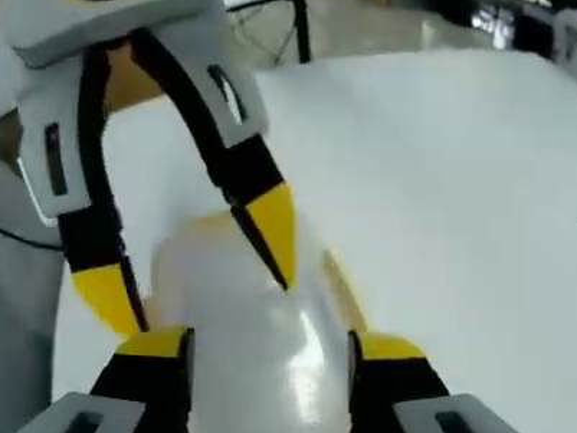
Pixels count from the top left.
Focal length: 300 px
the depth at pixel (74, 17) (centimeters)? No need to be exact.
6 cm.
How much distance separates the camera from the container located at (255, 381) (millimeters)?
191 mm.
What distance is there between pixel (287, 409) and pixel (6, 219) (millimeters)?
326 mm.
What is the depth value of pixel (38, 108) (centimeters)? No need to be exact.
8 cm.
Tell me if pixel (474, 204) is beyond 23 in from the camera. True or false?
False.
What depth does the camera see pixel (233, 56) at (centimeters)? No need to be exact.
11 cm.
